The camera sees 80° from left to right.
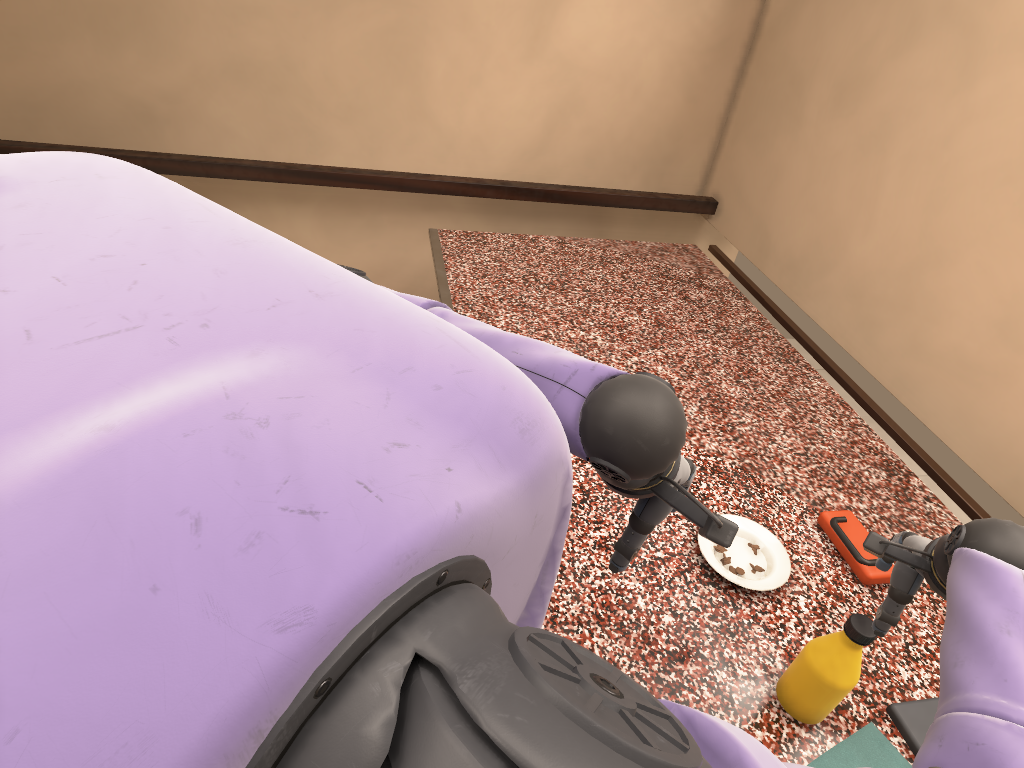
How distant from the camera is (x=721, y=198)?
7.497 feet

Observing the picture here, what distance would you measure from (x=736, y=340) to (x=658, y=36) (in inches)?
45.33

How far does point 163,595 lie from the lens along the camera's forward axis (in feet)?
0.456

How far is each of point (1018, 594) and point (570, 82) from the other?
2023 mm

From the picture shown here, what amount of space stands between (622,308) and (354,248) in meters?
1.158

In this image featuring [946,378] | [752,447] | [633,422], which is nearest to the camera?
[633,422]

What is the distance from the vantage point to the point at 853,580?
3.263ft

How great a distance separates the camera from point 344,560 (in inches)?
5.98

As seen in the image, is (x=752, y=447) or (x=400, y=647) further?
(x=752, y=447)

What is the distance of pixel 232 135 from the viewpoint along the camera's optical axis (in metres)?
1.996

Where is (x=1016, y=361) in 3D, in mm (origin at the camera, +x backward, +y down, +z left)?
(-1237, -46, -1026)

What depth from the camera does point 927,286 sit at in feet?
4.711

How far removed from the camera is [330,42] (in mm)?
1886

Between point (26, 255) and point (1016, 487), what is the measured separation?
1.595 m

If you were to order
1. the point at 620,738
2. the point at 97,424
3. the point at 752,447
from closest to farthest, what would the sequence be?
the point at 620,738 < the point at 97,424 < the point at 752,447

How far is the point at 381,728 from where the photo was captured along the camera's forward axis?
0.142m

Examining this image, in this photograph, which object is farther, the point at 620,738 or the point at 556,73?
the point at 556,73

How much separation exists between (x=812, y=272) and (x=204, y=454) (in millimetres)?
1945

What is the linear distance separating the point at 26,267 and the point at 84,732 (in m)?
0.202

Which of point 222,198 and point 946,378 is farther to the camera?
point 222,198

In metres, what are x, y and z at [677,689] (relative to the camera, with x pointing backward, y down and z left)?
(-0.804, 0.404, -0.219)

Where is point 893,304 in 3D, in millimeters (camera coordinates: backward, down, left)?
(-1529, -200, -960)

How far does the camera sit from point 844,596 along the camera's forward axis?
966 mm
